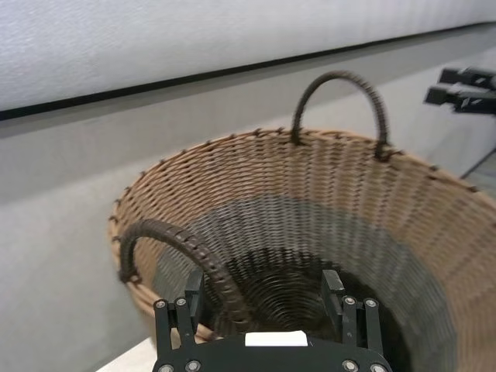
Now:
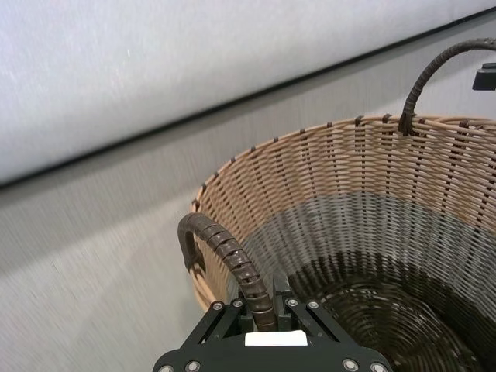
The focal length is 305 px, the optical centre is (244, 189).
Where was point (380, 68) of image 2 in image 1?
[301, 74]
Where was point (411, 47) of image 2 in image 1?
[330, 60]
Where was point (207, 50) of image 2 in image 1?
[126, 27]
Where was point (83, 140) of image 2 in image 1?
out of view
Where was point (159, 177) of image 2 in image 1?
[64, 156]
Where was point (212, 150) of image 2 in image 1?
[128, 133]
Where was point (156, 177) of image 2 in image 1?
[62, 156]
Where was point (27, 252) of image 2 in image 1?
out of view
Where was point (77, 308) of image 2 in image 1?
out of view
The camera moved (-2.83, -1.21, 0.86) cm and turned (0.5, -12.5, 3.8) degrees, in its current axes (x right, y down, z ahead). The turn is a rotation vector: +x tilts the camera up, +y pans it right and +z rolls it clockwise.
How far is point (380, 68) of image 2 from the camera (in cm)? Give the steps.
Same point in image 1: (301, 74)
Lens distortion: small
Without the rotation = (301, 74) rotated by (-0.5, 12.5, -3.8) degrees = (365, 64)
Shift in x = 365 - 380 = -15 px
Pixels from centre = 365 - 244 = 121 px
Depth = (focal length * move right - pixels from centre * move ahead) / shift = (305 * (-2.83) - 121 * 0.86) / (-15) = (-863.15 - 104.06) / (-15) = -967.21 / (-15) = 64.5 cm
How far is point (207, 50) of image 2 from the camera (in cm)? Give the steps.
Same point in image 1: (126, 27)
Lens distortion: small
Without the rotation = (126, 27) rotated by (-0.5, 12.5, -3.8) degrees = (188, 45)
Shift in x = 188 - 207 = -19 px
Pixels from centre = 188 - 244 = -56 px
Depth = (focal length * move right - pixels from centre * move ahead) / shift = (305 * (-2.83) - (-56) * 0.86) / (-19) = (-863.15 - (-48.16)) / (-19) = -814.99 / (-19) = 42.9 cm
